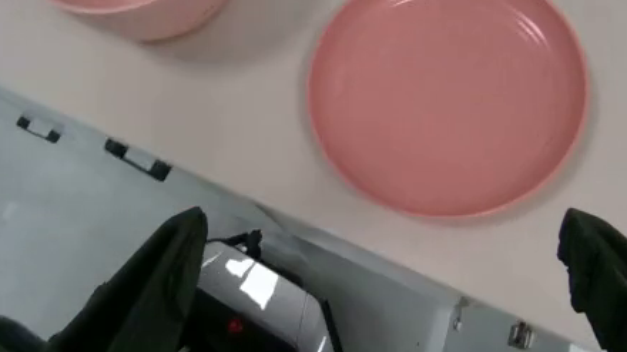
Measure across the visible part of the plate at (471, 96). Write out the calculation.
True size: about 17.7 cm
Opposite edges: (307, 96), (586, 96)
Size in pixels = 586 - 307 = 279 px
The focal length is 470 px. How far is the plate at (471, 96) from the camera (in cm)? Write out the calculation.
Depth = focal length * true size / size in pixels = 470 * 17.7 / 279 = 29.8 cm
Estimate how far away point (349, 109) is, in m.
0.310
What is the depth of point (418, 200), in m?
0.295
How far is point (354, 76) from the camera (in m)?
0.313
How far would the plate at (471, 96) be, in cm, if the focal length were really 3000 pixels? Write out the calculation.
Depth = focal length * true size / size in pixels = 3000 * 17.7 / 279 = 190.3 cm
